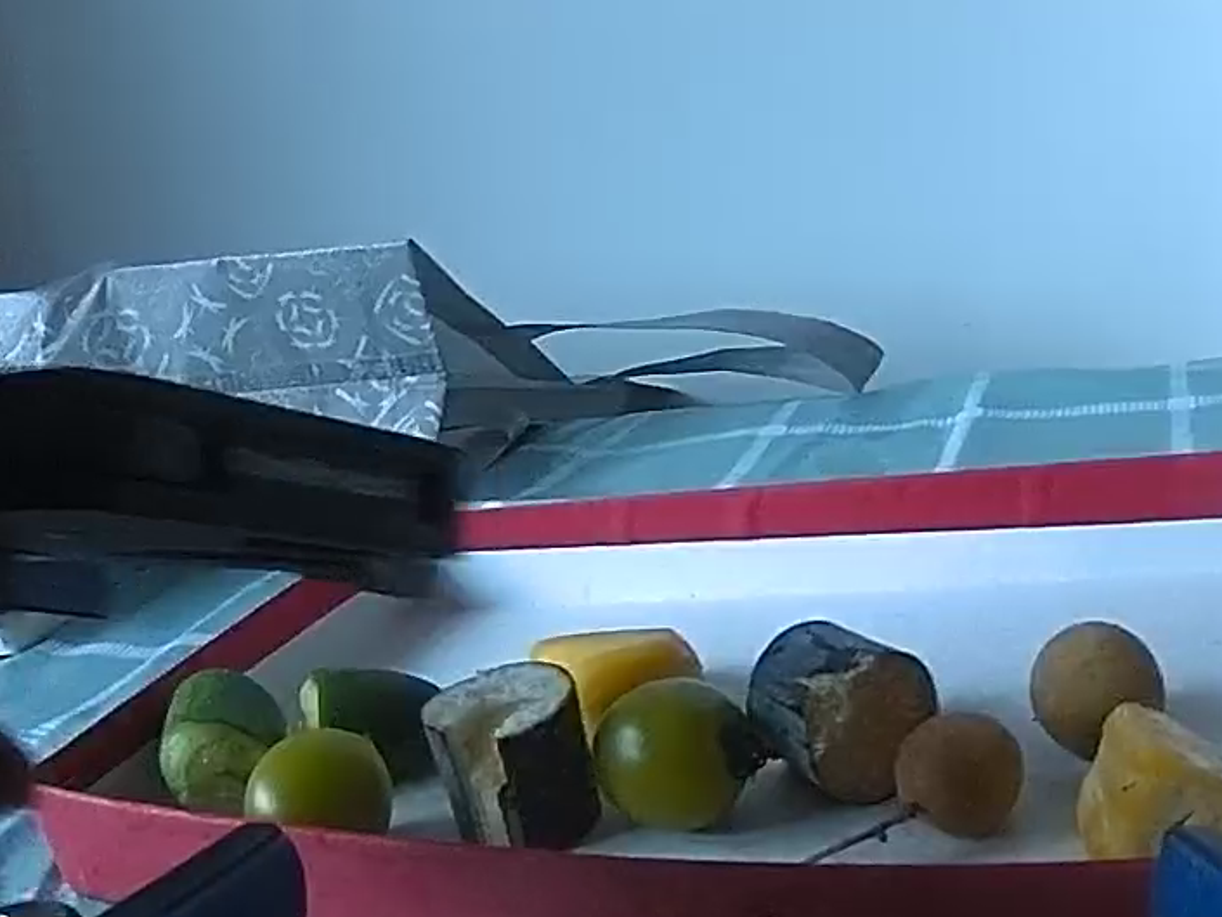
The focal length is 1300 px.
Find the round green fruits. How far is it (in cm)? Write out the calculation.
Position in the image: (669, 751)
Endpoints: (661, 681), (671, 831)
Apparent size = √((671 − 661)² + (831 − 681)²) = 150 px
Actual size ≈ 3.3 cm
Distance from the camera = focal length × actual size / apparent size = 1300 × 3.3 / 150 = 28.6 cm
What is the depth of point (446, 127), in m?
0.827
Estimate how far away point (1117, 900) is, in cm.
19.0
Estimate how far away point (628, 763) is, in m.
0.271
